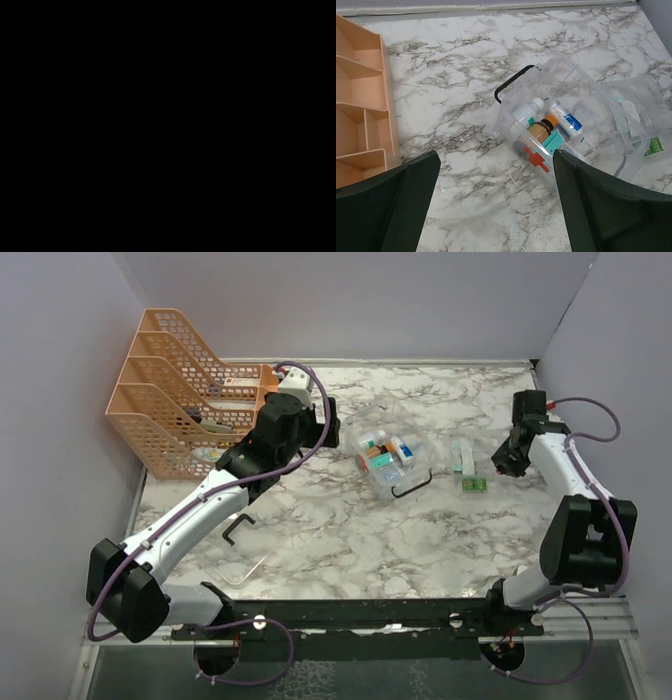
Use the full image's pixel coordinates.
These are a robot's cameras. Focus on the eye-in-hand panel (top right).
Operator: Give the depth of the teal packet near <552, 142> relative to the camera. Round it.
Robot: About 15 inches.
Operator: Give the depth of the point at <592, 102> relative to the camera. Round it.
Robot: About 19 inches.
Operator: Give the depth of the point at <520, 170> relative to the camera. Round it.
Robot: About 16 inches.
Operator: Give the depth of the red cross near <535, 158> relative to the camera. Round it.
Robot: About 13 inches.
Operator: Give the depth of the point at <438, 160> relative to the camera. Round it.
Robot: About 6 inches.
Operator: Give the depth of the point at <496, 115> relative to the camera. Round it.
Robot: About 17 inches.
